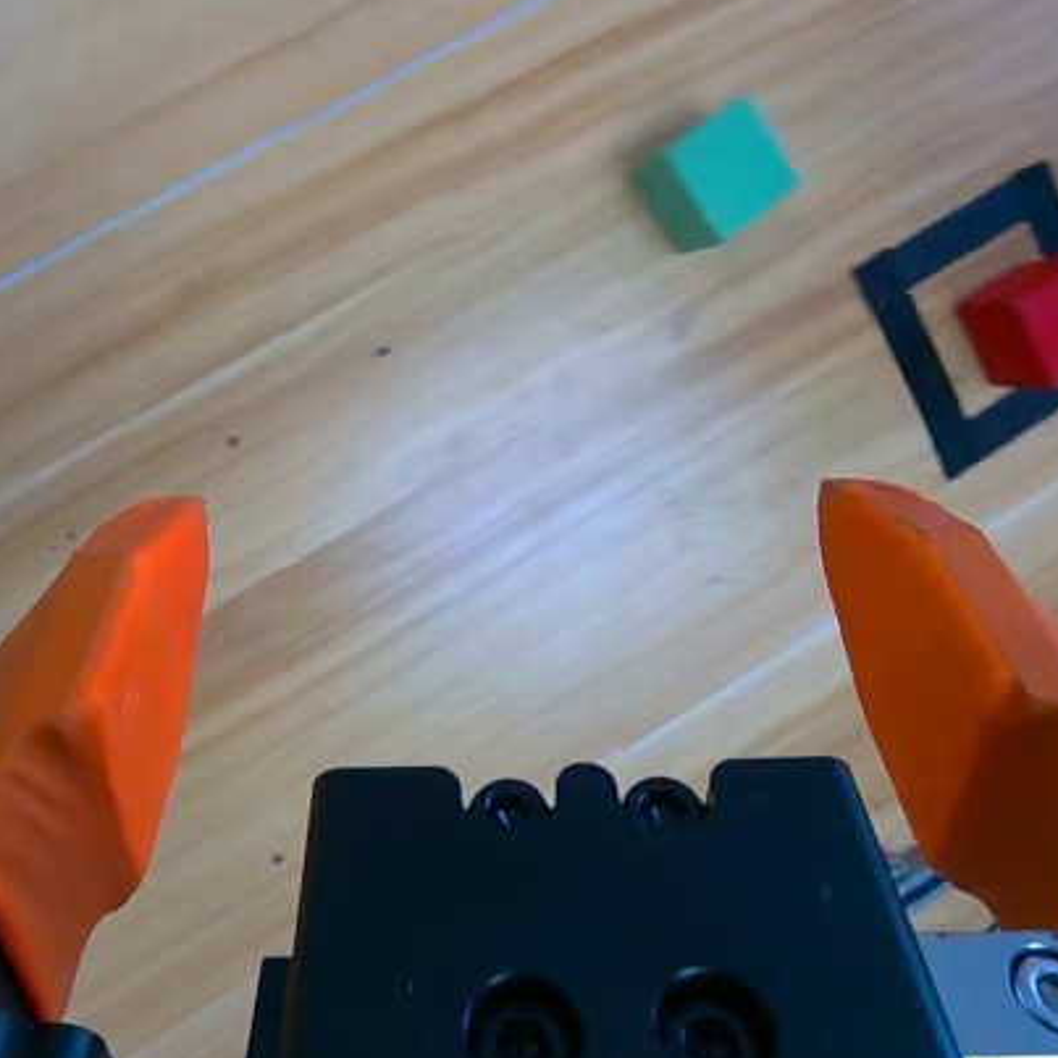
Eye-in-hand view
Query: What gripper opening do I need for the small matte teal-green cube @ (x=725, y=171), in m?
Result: My estimate is 0.052 m.
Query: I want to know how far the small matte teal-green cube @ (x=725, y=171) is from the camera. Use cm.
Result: About 37.5 cm from the camera.
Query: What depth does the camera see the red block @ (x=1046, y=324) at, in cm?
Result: 40.3 cm.
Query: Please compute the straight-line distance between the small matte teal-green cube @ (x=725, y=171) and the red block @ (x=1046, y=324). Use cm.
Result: The distance is about 14.6 cm.
